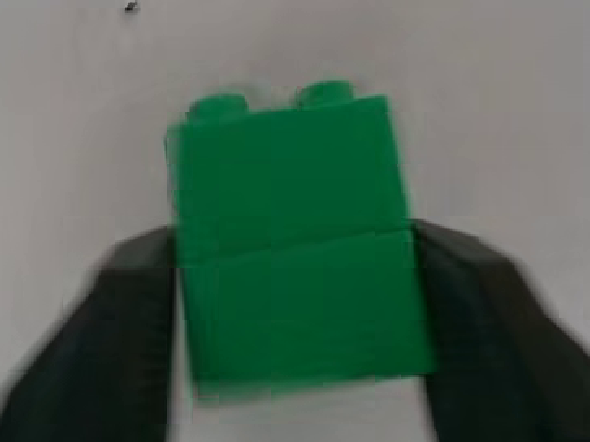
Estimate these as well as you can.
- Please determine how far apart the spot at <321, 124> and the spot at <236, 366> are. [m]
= 0.035
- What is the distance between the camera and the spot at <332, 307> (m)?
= 0.086
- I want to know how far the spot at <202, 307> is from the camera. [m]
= 0.086
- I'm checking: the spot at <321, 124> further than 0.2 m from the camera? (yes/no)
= no
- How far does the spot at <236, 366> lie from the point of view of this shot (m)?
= 0.085
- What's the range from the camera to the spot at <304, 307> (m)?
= 0.086
